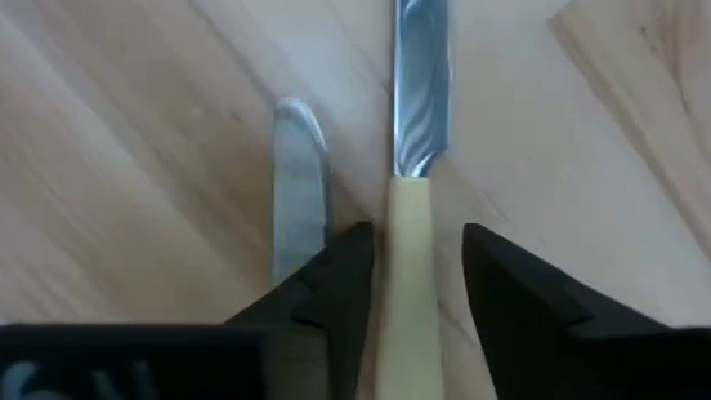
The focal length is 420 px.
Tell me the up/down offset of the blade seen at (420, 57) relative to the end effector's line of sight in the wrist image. 4.5 cm up.
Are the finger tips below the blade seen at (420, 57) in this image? Yes.
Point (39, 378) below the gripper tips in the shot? Yes.
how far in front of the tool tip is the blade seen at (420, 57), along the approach 1.4 cm.
